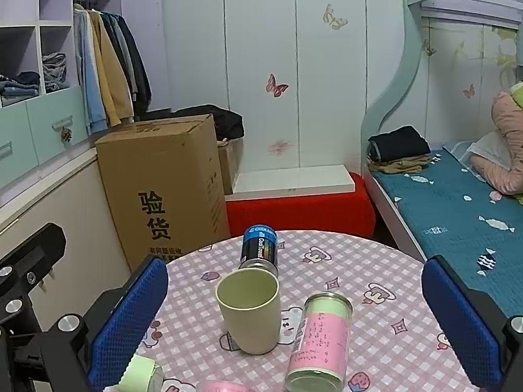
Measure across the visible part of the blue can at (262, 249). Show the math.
Physical span ≈ 5.8 cm
Edges: (242, 247), (276, 251)
Span in the image = sqrt((276 - 242)^2 + (251 - 247)^2) = 34 px
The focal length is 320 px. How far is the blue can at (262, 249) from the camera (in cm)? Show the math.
Distance from the camera = focal length * physical span / span in the image = 320 * 5.8 / 34 = 54.6 cm
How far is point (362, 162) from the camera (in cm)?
186.4
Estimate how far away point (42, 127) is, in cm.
88.5
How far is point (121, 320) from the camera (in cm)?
7.4
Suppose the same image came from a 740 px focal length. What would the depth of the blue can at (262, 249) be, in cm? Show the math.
Distance from the camera = focal length * physical span / span in the image = 740 * 5.8 / 34 = 126.2 cm
